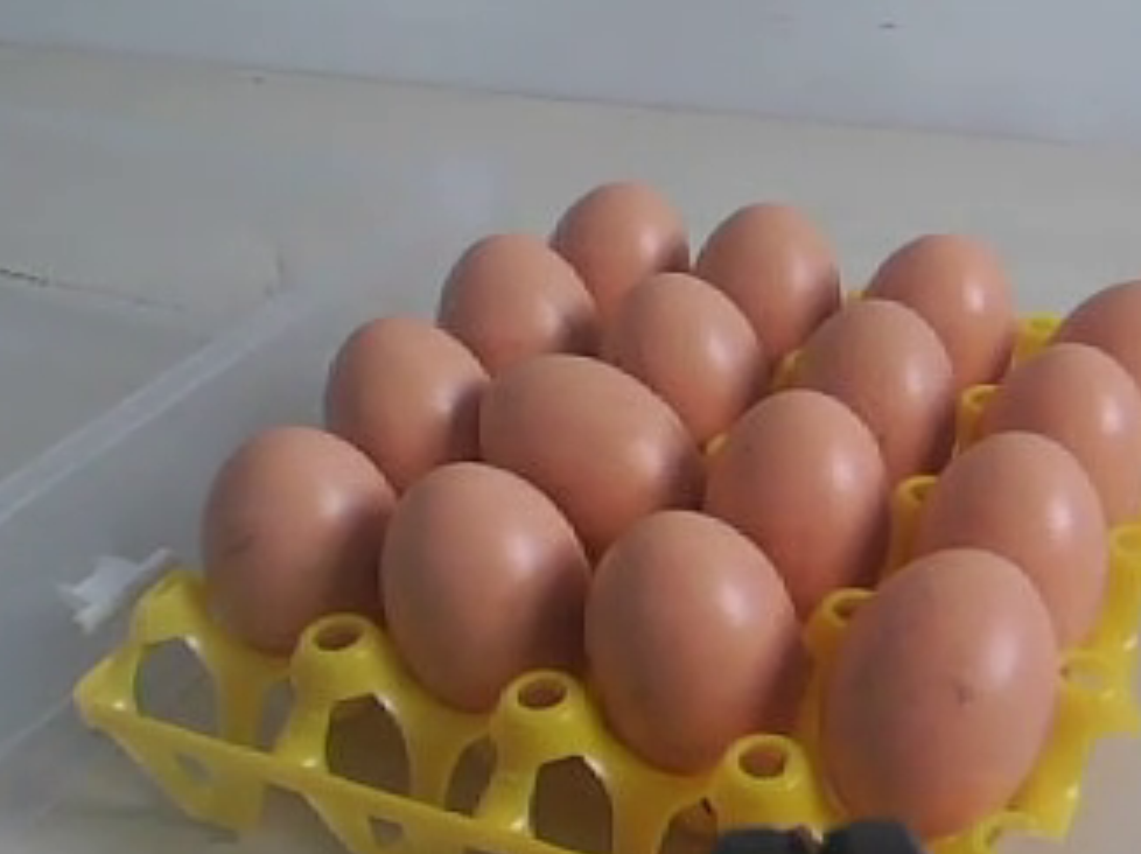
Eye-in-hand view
**What width must the gripper clear to close on the smooth brown egg at column 488, row 575?**
4.1 cm wide.

